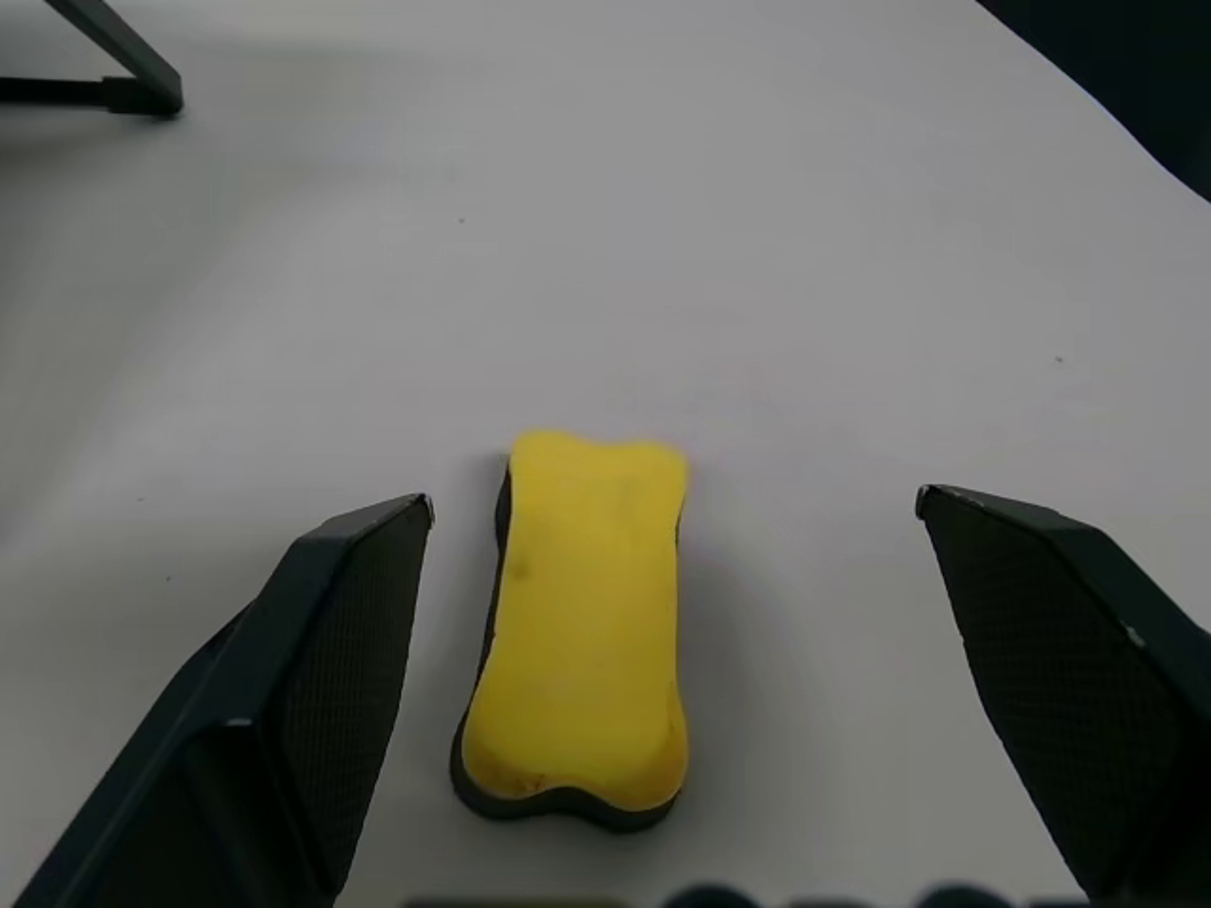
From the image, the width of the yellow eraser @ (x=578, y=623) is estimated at 0.030 m.
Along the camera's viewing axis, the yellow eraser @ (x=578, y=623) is 0.120 m out.
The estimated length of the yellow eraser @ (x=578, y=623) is 0.064 m.
